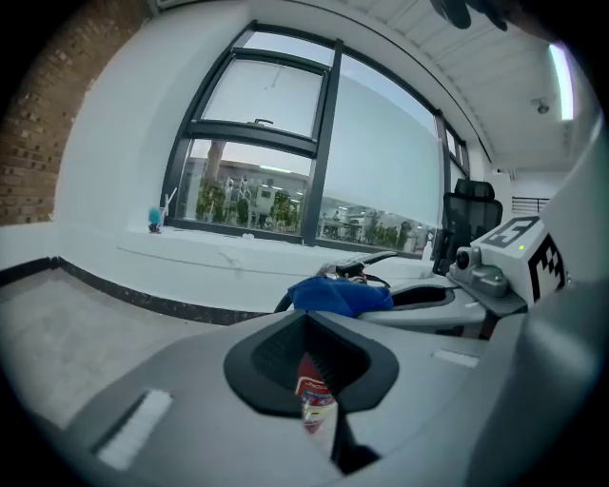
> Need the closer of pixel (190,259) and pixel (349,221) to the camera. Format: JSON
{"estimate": "pixel (190,259)"}
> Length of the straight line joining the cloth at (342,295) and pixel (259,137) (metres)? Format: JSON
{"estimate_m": 1.009}
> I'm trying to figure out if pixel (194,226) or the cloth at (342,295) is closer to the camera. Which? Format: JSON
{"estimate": "cloth at (342,295)"}
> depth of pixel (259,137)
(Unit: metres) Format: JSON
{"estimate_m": 0.771}
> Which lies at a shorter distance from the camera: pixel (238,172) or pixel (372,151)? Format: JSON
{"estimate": "pixel (238,172)"}
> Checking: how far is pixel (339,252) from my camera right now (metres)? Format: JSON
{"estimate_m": 0.881}
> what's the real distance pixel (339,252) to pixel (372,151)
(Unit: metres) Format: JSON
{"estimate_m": 0.894}
